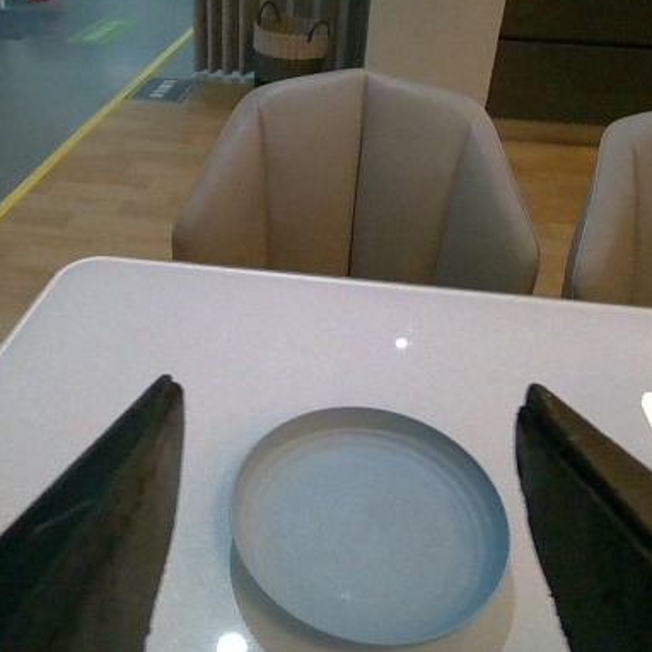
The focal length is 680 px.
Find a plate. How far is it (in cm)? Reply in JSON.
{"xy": [367, 523], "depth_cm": 50.2}
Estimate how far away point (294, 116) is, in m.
0.920
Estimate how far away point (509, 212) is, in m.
0.871
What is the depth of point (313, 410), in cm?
56.1
